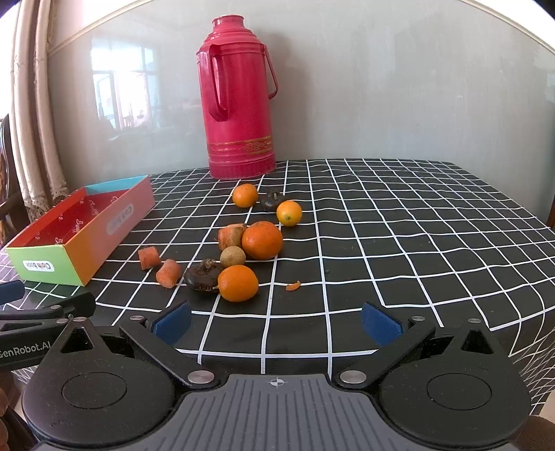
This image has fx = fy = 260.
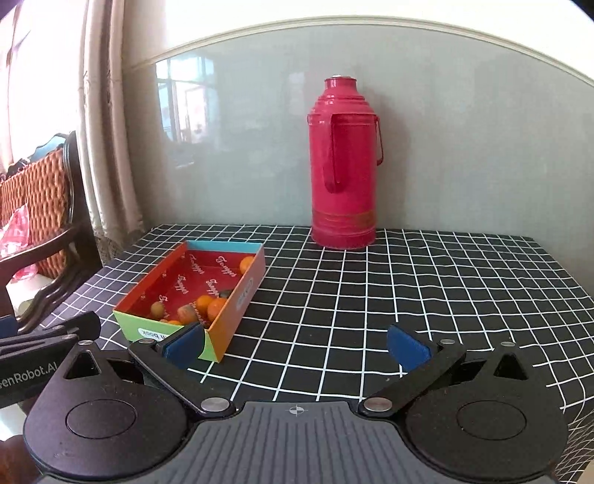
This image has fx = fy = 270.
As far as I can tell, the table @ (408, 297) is 426 mm from the camera.
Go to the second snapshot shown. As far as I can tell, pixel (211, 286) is 482 mm from the camera.
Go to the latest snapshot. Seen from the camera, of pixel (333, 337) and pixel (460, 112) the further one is pixel (460, 112).
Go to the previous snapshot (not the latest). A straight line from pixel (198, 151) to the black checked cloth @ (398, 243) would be 553 mm long.
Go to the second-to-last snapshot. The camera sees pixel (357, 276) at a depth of 234 mm.
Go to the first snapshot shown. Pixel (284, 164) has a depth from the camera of 586 mm.
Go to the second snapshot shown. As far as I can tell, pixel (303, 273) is 516 mm from the camera.
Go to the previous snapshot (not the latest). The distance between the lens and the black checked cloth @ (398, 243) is 278 mm.
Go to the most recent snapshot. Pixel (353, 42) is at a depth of 513 mm.
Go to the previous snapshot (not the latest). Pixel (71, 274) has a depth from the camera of 231 mm.
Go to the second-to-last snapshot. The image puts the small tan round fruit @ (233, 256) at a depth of 242 mm.
